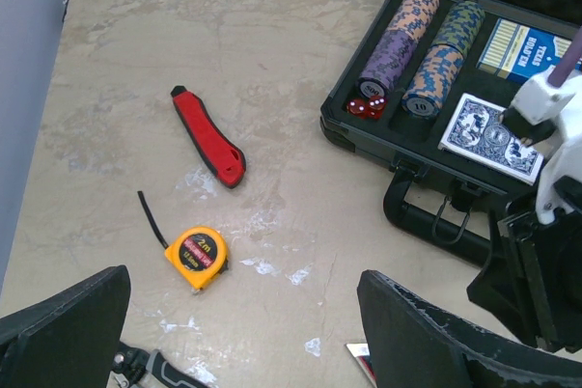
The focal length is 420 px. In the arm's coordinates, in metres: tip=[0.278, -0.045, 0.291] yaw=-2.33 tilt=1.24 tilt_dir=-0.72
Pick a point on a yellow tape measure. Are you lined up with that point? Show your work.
Yellow tape measure: at (197, 251)
Spot straight below the gripper: (285, 343)
Offset right in the picture ≈ -0.087 m
Offset up in the picture ≈ 0.089 m
Picture right, in the arm's axes = (cos(yaw), sin(yaw)) = (cos(-2.33), sin(-2.33)) = (-0.688, -0.725)
Picture up, in the arm's axes = (-sin(yaw), cos(yaw)) = (0.725, -0.688)
Move = offset right × picture right + offset up × picture up = -0.087 × (-0.688, -0.725) + 0.089 × (0.725, -0.688) = (0.124, 0.002) m
New position = tip + move = (0.278, -0.045) + (0.124, 0.002) = (0.402, -0.043) m
Length of the move = √(0.124² + 0.002²) = 0.124 m
Lined up (within 0.02 m)? 0.124 ≥ 0.02, so no
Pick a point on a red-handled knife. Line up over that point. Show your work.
Red-handled knife: at (223, 156)
Spot straight below the gripper: (285, 343)
Offset right in the picture ≈ -0.064 m
Offset up in the picture ≈ 0.195 m
Picture right, in the arm's axes = (cos(yaw), sin(yaw)) = (cos(-2.33), sin(-2.33)) = (-0.688, -0.725)
Picture up, in the arm's axes = (-sin(yaw), cos(yaw)) = (0.725, -0.688)
Move = offset right × picture right + offset up × picture up = -0.064 × (-0.688, -0.725) + 0.195 × (0.725, -0.688) = (0.185, -0.088) m
New position = tip + move = (0.278, -0.045) + (0.185, -0.088) = (0.463, -0.133) m
Length of the move = √(0.185² + (-0.088)²) = 0.205 m
Already lined up (within 0.02 m)? 0.205 ≥ 0.02, so no
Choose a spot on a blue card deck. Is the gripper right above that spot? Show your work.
Blue card deck: at (479, 138)
Spot straight below the gripper: (285, 343)
Offset right in the picture ≈ 0.194 m
Offset up in the picture ≈ 0.181 m
Picture right, in the arm's axes = (cos(yaw), sin(yaw)) = (cos(-2.33), sin(-2.33)) = (-0.688, -0.725)
Picture up, in the arm's axes = (-sin(yaw), cos(yaw)) = (0.725, -0.688)
Move = offset right × picture right + offset up × picture up = 0.194 × (-0.688, -0.725) + 0.181 × (0.725, -0.688) = (-0.002, -0.265) m
New position = tip + move = (0.278, -0.045) + (-0.002, -0.265) = (0.276, -0.310) m
Length of the move = √((-0.002)² + (-0.265)²) = 0.265 m
Lined up (within 0.02 m)? 0.265 ≥ 0.02, so no
